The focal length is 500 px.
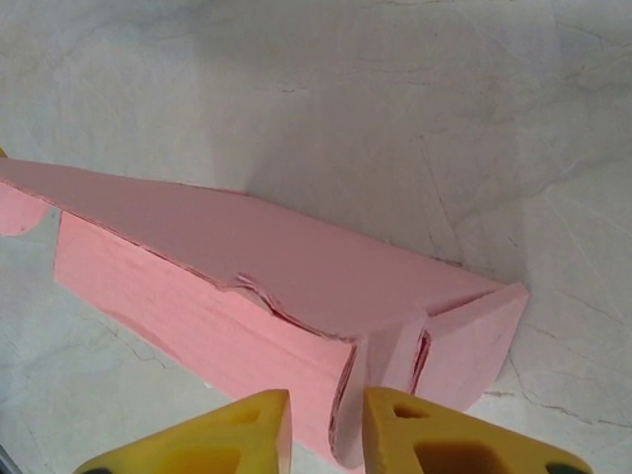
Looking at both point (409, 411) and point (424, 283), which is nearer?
point (409, 411)

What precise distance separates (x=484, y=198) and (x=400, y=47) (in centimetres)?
8.0

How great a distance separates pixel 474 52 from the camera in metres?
0.208

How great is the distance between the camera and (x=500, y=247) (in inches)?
7.90

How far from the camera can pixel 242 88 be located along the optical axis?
278 mm

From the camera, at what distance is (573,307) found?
0.610 ft

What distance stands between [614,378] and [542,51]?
0.414ft

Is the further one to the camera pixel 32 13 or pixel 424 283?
pixel 32 13

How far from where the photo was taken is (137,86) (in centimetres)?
32.8

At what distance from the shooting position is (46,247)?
0.383 m

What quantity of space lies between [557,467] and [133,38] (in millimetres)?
351

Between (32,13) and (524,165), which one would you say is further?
(32,13)

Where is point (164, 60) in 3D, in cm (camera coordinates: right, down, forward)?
(-9.7, -11.3, 31.5)

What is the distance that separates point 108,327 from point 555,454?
32.4 centimetres

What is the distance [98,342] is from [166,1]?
0.762ft

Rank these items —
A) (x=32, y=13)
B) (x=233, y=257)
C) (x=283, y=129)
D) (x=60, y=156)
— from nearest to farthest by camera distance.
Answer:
(x=233, y=257) < (x=283, y=129) < (x=60, y=156) < (x=32, y=13)

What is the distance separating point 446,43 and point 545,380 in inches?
5.70

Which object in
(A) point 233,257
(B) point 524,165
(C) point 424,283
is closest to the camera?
(A) point 233,257

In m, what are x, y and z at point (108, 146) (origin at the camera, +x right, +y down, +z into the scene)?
(-0.144, -0.063, 0.344)

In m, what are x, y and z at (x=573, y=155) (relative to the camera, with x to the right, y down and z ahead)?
(0.098, -0.031, 0.187)

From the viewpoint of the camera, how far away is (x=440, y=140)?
0.706ft

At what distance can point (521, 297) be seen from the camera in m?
0.186

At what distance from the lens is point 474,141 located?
0.207 metres
